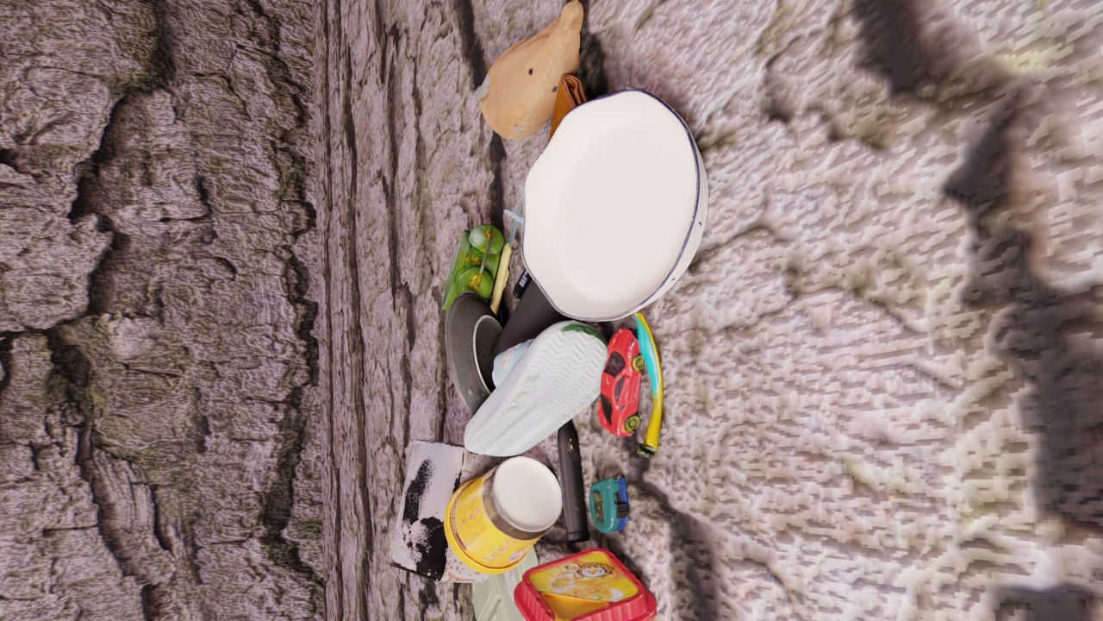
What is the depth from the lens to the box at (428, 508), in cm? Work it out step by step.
Edge pixels: (441, 442), (441, 581)
Actual size parallel to the image plane ≈ 19.7 cm
Size in pixels = 581 − 442 = 139 px
Focal length ≈ 790 px
Distance = focal length × actual size / size in pixels = 790 × 19.7 / 139 = 112.0 cm
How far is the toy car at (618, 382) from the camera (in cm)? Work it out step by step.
Edge pixels: (625, 328), (616, 436)
Actual size parallel to the image plane ≈ 10.6 cm
Size in pixels = √((625 − 616)² + (436 − 328)²) = 108 px
Distance = focal length × actual size / size in pixels = 790 × 10.6 / 108 = 77.5 cm
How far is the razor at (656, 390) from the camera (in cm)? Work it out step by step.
Edge pixels: (645, 317), (648, 457)
Actual size parallel to the image plane ≈ 12.9 cm
Size in pixels = √((648 − 645)² + (457 − 317)²) = 140 px
Distance = focal length × actual size / size in pixels = 790 × 12.9 / 140 = 72.8 cm
